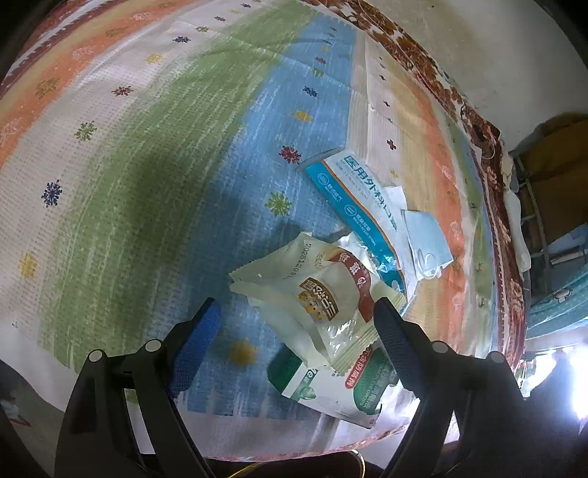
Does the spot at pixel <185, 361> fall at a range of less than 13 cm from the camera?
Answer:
yes
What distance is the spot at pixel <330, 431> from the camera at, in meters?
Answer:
0.150 m
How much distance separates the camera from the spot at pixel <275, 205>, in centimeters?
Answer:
18.1 cm
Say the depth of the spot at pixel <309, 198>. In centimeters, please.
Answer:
20.0 cm
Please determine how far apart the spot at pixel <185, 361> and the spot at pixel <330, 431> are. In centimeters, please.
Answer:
16.5 cm
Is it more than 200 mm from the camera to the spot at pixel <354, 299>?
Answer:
no
